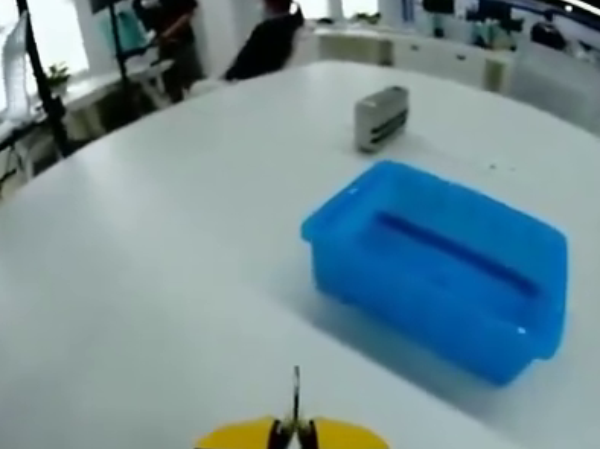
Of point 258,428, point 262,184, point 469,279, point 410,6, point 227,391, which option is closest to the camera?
point 258,428

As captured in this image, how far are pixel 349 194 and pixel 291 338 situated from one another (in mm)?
111

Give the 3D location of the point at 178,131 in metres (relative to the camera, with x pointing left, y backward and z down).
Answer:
(0.216, -0.539, -0.172)

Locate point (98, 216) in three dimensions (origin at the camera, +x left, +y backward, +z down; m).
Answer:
(0.241, -0.334, -0.015)

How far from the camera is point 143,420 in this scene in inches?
5.89

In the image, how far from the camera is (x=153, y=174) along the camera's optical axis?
40.8 centimetres

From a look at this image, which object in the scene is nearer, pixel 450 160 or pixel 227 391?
pixel 227 391

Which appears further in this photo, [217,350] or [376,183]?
[376,183]

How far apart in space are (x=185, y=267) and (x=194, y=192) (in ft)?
0.402

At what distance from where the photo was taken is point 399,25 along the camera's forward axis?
5.275 metres

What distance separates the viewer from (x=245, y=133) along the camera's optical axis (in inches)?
19.24

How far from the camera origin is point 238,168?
391 mm

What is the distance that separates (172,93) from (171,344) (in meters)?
2.475

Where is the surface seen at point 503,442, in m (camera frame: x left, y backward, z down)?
(-0.119, -0.125, 0.120)

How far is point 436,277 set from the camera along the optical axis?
0.752 feet

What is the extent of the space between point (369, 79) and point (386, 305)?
735 mm

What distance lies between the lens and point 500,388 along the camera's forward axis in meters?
0.153

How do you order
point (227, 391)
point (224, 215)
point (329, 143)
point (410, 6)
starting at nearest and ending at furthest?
point (227, 391), point (224, 215), point (329, 143), point (410, 6)

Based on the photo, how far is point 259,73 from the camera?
173.9 cm

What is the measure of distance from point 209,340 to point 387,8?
21.672ft

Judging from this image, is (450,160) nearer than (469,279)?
No

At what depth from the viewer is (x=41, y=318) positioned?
213 millimetres

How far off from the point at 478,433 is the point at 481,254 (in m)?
0.148
